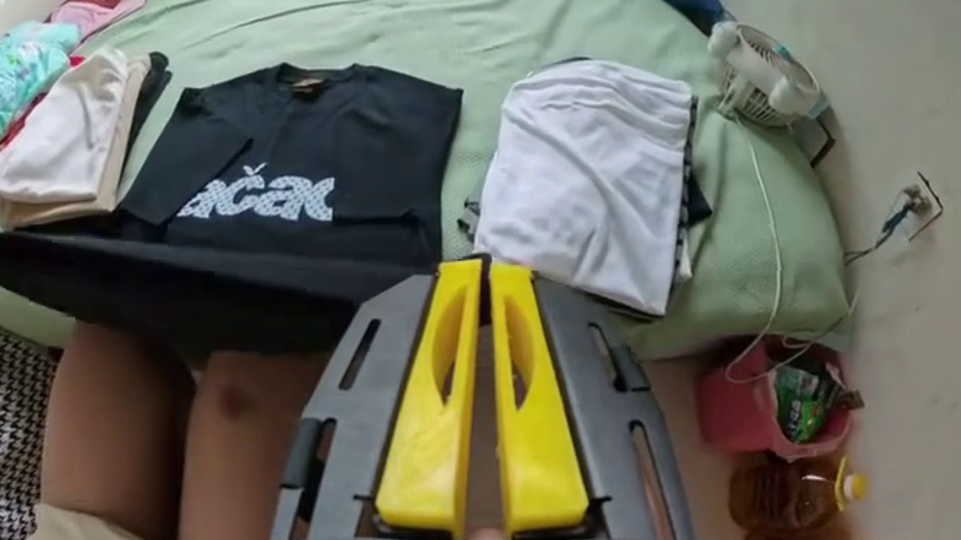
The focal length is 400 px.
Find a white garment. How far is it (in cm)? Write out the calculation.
Position in the image: (586, 177)
Opposite edges: (493, 155), (680, 201)
Size in the image = √((680 − 493)² + (201 − 155)²) = 193 px
Real size ≈ 25.4 cm
Distance = focal length × real size / size in the image = 400 × 25.4 / 193 = 52.6 cm
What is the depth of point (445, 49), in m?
0.663
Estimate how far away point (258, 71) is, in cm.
58.6
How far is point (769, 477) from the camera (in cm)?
69.5
